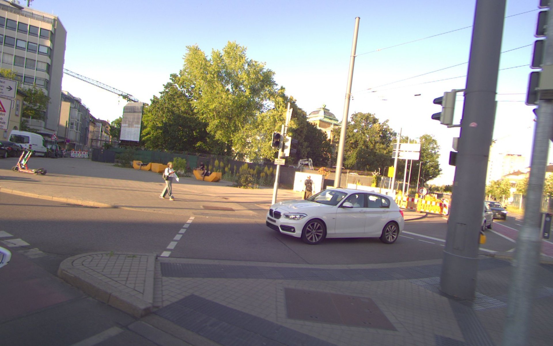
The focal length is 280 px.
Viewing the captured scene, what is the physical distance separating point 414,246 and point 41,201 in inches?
461

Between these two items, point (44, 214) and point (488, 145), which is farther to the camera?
point (44, 214)

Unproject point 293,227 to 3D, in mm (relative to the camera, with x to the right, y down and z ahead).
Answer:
(399, 1112, 6965)

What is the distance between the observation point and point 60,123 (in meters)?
77.1

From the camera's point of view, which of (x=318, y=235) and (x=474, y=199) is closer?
(x=474, y=199)

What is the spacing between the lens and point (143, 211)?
30.6 feet

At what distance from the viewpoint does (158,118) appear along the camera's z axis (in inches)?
2207

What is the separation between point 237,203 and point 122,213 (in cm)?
641

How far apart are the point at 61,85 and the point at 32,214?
3147 inches

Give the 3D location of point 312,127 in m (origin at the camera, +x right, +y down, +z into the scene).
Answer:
(8.34, -12.34, 67.74)

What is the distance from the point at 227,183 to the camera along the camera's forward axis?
28.5m

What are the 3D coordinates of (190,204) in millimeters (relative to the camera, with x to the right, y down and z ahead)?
(-3725, 988, 12183)

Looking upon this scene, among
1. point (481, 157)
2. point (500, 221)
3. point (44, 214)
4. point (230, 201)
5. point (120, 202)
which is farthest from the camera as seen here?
point (500, 221)

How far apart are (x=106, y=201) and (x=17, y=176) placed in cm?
795

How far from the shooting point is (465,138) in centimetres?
455

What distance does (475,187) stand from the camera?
4.39 metres

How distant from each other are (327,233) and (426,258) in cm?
252

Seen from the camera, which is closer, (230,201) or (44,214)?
(44,214)

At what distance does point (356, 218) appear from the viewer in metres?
7.56

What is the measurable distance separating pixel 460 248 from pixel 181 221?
22.8ft

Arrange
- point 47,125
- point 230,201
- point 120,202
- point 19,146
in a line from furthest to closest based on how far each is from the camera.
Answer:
point 47,125, point 19,146, point 230,201, point 120,202

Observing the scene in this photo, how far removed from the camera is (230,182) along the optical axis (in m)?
30.6

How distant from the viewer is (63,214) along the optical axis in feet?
24.7
